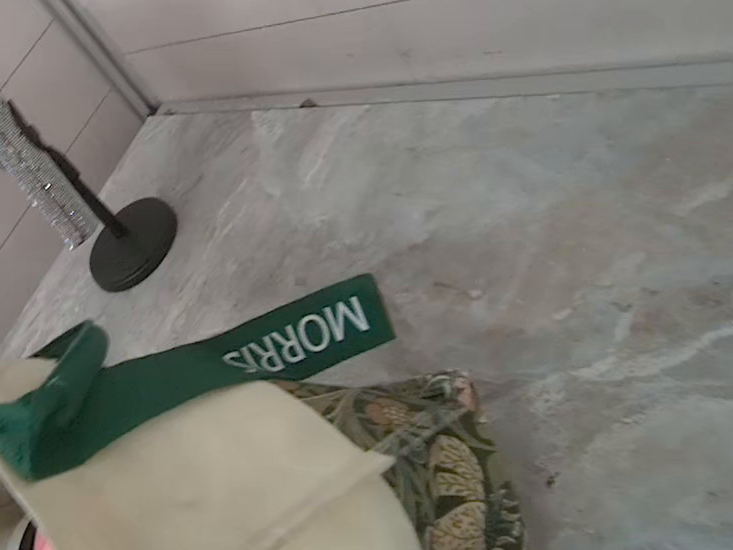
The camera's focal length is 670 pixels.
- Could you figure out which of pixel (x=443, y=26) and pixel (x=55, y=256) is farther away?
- Pixel (x=55, y=256).
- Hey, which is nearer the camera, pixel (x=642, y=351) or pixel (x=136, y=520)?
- Pixel (x=136, y=520).
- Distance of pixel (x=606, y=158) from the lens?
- Approximately 20.9 inches.
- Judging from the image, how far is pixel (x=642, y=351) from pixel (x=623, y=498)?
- Approximately 3.1 inches.
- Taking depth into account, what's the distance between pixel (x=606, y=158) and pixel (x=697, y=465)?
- Approximately 7.8 inches.
